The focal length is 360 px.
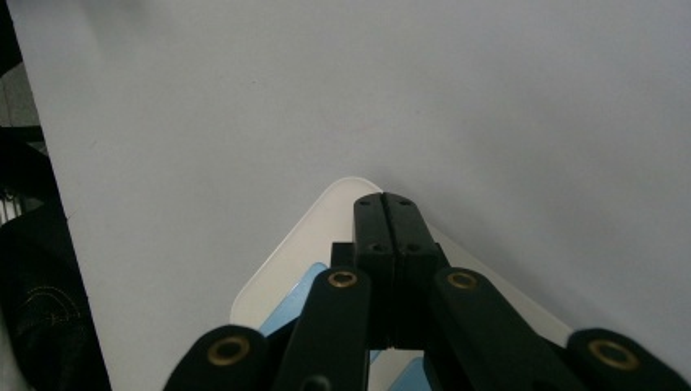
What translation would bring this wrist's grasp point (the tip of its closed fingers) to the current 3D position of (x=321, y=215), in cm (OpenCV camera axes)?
(-1.7, 0.1, 1.1)

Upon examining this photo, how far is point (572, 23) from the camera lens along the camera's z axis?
14.7 cm

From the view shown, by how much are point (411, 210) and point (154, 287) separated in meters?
0.140

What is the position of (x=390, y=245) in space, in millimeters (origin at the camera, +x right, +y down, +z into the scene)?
(10, 11, 77)

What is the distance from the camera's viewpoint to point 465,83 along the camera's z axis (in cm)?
15.3

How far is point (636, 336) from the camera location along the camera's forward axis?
4.35 inches

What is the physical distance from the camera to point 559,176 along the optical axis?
0.430ft

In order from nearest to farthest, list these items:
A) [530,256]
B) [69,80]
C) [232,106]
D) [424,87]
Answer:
[530,256]
[424,87]
[232,106]
[69,80]

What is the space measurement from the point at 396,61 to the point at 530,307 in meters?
0.119

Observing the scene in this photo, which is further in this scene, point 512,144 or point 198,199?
point 198,199

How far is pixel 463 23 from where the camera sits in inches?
6.40

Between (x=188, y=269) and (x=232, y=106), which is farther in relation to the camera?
(x=232, y=106)

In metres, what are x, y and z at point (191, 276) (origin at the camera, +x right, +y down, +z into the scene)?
(-0.072, 0.038, 0.166)

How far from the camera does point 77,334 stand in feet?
0.908

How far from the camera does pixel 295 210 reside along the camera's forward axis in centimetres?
16.0

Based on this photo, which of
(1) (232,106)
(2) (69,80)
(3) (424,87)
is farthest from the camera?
(2) (69,80)

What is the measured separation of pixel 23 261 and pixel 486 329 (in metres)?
0.403

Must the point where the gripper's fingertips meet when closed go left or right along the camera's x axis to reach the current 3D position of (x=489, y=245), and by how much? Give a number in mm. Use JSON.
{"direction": "right", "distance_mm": 45}

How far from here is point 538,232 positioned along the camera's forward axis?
0.128m

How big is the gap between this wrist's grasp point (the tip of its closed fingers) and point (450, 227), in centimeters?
4.1

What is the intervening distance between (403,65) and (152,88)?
0.153m

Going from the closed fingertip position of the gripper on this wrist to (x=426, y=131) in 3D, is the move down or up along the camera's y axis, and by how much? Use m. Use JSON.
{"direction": "up", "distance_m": 0.034}

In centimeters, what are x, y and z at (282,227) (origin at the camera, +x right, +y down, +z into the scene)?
(-2.8, 1.4, 15.9)

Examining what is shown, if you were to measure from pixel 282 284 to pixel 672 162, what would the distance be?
14.0 cm

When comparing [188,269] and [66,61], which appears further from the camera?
[66,61]

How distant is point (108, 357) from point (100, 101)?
15.6 cm

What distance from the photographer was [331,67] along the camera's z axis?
17.8 cm
